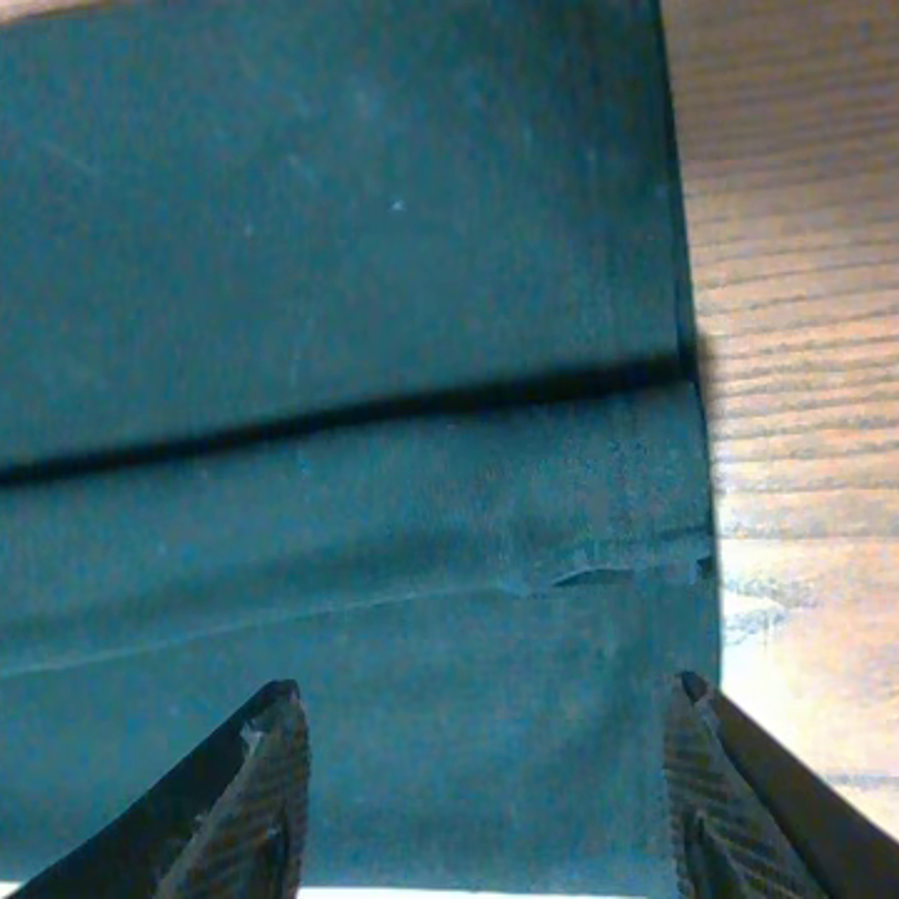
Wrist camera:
fingertip distance (the black fabric at (196, 410)) = 14.8 centimeters
